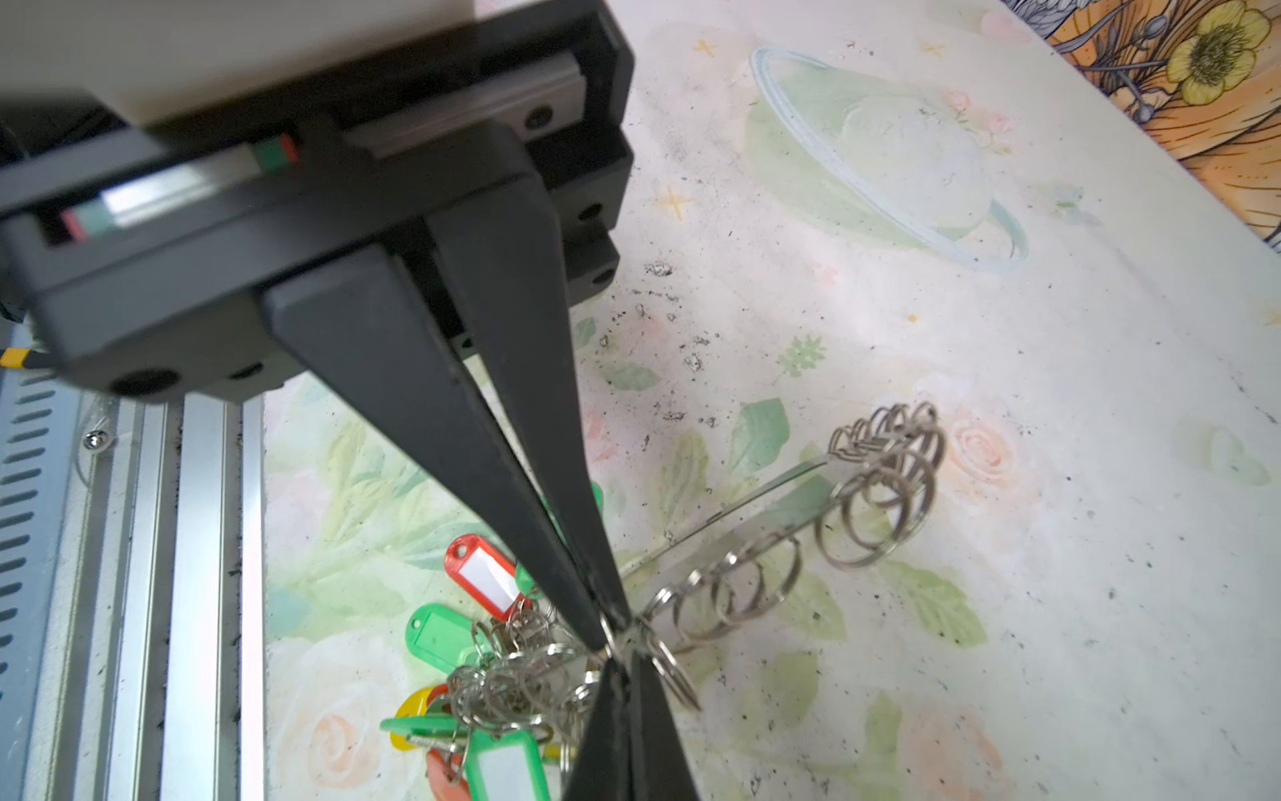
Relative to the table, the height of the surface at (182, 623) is 0.0 centimetres.
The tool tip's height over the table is 12.7 centimetres.
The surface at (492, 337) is 16.9 centimetres above the table.
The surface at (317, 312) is 17.7 centimetres above the table.
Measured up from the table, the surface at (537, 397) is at 16.2 centimetres.
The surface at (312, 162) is 18.5 centimetres above the table.
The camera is 23.4 centimetres above the table.
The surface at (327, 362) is 17.3 centimetres above the table.
